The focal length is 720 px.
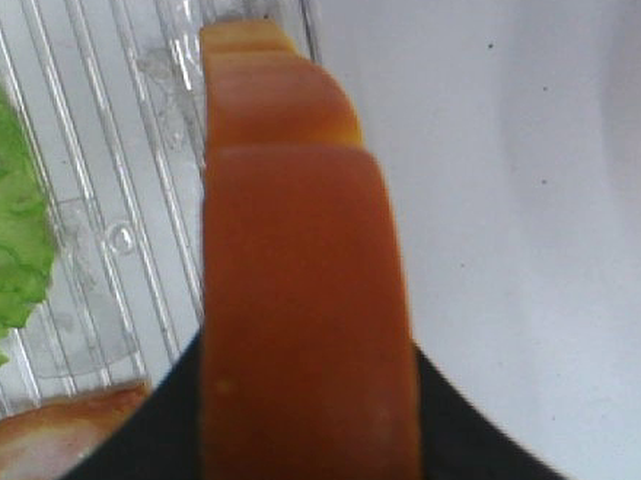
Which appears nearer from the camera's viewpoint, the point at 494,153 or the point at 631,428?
the point at 494,153

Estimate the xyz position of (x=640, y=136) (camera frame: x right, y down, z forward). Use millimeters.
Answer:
(84, -28, 193)

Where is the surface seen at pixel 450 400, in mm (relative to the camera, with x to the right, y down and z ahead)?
(16, 19, 90)

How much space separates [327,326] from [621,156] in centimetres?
15.3

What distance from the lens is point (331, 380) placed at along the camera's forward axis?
0.068m

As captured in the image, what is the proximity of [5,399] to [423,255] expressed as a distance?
0.432 feet

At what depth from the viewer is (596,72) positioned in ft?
0.613

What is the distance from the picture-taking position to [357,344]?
0.069m

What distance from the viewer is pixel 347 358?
0.224 feet

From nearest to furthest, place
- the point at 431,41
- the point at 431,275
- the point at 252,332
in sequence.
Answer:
the point at 252,332 → the point at 431,41 → the point at 431,275

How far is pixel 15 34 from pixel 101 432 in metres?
0.116

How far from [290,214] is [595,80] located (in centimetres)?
14.4

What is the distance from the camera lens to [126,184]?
19.7cm

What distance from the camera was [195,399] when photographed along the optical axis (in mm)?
86

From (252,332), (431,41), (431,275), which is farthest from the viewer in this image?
(431,275)

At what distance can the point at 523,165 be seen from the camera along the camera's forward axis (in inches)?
7.70

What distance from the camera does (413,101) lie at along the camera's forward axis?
189 mm

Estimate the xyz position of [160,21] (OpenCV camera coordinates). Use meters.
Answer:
(-0.042, -0.057, 0.182)

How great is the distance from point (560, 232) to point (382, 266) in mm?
144

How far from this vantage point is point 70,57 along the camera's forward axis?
0.185 metres

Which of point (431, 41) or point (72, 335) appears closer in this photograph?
point (431, 41)

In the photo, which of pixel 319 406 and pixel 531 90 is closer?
pixel 319 406
